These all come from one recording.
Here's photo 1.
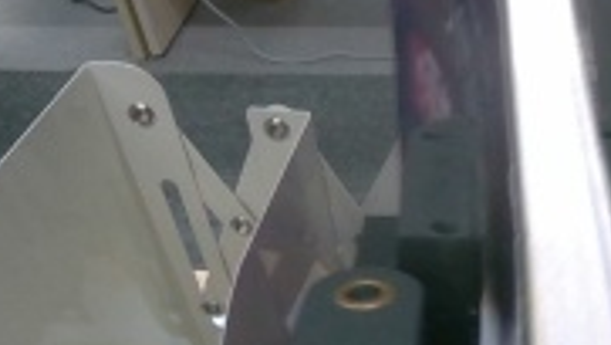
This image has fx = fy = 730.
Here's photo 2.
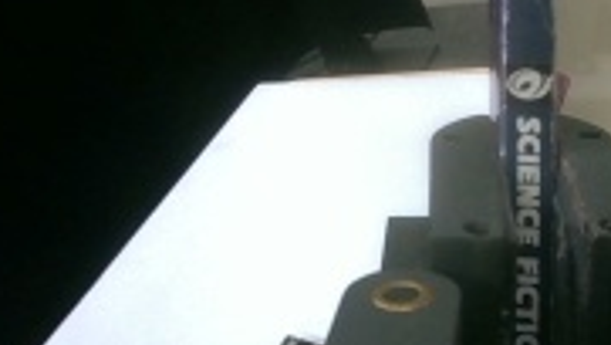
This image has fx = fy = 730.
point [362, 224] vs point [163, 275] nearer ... point [362, 224]
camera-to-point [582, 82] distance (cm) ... 30.2
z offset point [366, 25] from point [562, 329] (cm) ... 167.4
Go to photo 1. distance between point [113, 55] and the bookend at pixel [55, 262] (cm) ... 161.5
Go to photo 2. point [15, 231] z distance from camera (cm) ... 137.6
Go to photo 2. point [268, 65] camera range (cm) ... 180.8
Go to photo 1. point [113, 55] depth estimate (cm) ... 180.0
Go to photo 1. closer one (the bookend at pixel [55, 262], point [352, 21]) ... bookend at pixel [55, 262]
